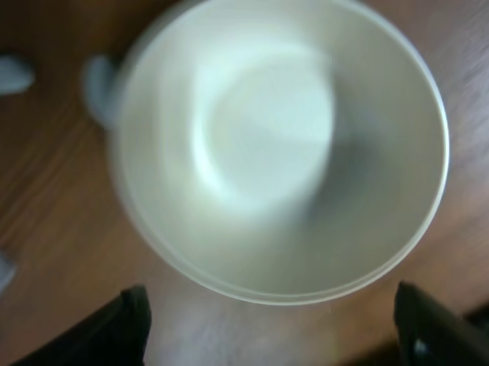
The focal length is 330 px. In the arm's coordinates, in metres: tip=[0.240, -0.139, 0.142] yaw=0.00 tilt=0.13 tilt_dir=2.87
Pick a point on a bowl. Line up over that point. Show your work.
Bowl: at (279, 133)
Going straight down, the gripper lands at: (291, 149)
Offset right in the image ≈ -0.009 m
Offset up in the image ≈ 0.011 m
Image right, in the arm's axes = (cos(yaw), sin(yaw)) = (cos(0.00), sin(0.00)) = (1.000, 0.000)
Image up, in the arm's axes = (-sin(yaw), cos(yaw)) = (0.000, 1.000)
Move = offset right · image right + offset up · image up = -0.009 · (1.000, 0.000) + 0.011 · (0.000, 1.000) = (-0.009, 0.011) m
Target = tip + move = (0.240, -0.139) + (-0.009, 0.011) = (0.231, -0.128) m
Distance to move = √((-0.009)² + 0.011²) = 0.014 m
Lined up before moving (within 0.02 m)? 0.014 < 0.02, so yes
